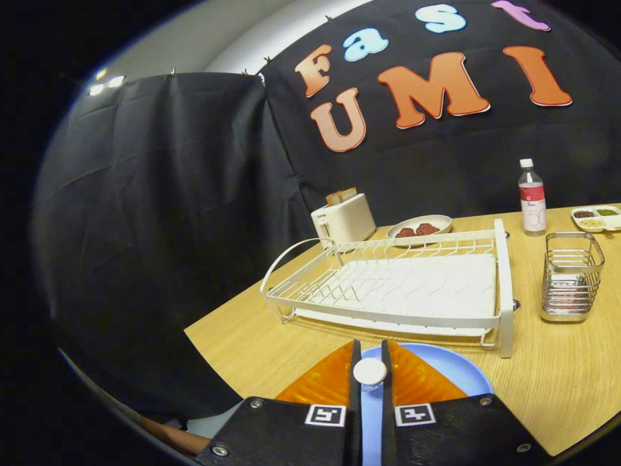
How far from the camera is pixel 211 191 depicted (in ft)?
3.157

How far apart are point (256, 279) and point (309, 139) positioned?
0.781m

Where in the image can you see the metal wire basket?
(571, 277)

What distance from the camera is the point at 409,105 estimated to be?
2.208 feet

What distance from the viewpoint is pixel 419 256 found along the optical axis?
1.651 feet

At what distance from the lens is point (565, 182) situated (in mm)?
378

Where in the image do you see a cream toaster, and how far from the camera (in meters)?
(342, 218), 0.680 meters

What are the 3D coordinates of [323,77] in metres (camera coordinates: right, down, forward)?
(-0.002, -0.807, 0.856)

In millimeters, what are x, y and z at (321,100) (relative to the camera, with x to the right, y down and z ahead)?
(8, -682, 916)

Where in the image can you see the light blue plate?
(453,370)

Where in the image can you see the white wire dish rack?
[398, 287]

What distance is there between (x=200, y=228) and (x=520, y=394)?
3.493 feet

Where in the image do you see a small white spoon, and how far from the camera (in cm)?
(370, 372), 8.7 cm

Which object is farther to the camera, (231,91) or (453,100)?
(231,91)

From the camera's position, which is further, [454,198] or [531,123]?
[454,198]

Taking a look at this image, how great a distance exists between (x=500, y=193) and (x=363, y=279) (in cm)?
55.9

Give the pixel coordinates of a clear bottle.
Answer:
(532, 197)

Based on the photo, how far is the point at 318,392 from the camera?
0.082 metres

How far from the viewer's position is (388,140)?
792 millimetres

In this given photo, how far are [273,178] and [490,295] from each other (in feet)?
3.518

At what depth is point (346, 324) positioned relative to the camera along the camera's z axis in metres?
0.353

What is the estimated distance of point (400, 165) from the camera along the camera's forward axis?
80.2 centimetres

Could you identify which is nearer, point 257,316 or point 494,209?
point 257,316
